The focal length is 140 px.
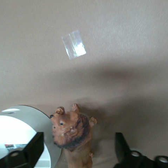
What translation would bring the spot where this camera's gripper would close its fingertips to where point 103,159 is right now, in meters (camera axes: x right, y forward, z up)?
(0.033, 0.031, -0.045)

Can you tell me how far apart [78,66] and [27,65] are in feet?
0.238

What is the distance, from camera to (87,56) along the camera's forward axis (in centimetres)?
17.0

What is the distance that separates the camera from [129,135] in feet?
0.588

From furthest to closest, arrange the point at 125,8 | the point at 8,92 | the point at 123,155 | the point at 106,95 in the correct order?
1. the point at 8,92
2. the point at 106,95
3. the point at 125,8
4. the point at 123,155

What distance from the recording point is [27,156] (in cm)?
11.5

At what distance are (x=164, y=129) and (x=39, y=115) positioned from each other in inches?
6.59

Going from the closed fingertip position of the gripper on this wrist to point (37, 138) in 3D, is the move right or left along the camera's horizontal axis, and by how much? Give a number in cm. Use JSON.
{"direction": "left", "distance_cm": 4.2}

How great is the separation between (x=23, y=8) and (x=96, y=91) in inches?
5.56

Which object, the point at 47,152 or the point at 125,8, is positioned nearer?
the point at 125,8

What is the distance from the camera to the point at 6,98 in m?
0.211

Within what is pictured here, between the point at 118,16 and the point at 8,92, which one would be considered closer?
the point at 118,16

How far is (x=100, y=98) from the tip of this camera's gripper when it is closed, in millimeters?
55

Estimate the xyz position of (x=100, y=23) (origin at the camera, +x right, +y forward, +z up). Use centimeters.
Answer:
(2.0, 15.8, 7.1)

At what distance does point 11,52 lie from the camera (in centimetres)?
19.2

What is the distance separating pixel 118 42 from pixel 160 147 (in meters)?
0.145

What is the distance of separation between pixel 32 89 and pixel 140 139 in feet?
0.541

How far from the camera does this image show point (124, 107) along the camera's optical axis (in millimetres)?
173

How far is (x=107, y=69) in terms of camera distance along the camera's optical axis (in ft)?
0.550

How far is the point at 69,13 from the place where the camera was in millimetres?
164

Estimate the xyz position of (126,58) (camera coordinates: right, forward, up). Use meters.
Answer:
(0.051, 0.160, 0.030)

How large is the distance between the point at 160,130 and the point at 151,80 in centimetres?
6.6

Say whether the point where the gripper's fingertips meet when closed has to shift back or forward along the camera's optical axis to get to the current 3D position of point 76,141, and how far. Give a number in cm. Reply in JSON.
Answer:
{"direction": "back", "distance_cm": 4.2}

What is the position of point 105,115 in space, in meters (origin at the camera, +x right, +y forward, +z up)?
(0.029, 0.181, -0.042)

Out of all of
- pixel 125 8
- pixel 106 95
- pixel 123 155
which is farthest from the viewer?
pixel 106 95

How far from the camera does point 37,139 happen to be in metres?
0.135

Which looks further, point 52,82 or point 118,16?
point 52,82
